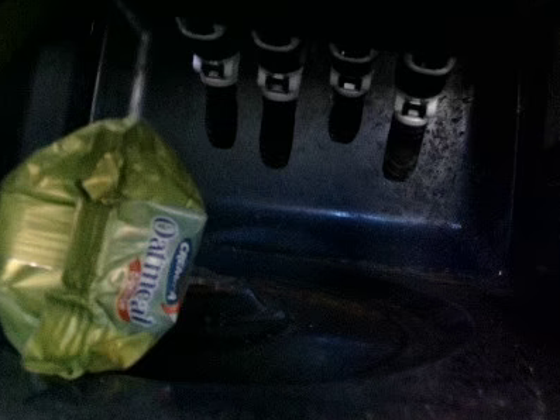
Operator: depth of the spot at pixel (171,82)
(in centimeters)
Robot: The spot at pixel (171,82) sits about 37.2 cm away.
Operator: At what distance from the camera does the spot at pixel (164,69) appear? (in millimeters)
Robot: It's roughly 374 mm from the lens.
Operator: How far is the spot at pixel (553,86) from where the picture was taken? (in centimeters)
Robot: The spot at pixel (553,86) sits about 20.1 cm away.
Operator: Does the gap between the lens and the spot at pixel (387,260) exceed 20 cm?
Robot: Yes.
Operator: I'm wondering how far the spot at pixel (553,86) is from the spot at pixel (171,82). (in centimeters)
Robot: I'd say 26.7 cm.
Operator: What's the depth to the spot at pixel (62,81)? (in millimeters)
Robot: It's 343 mm away.
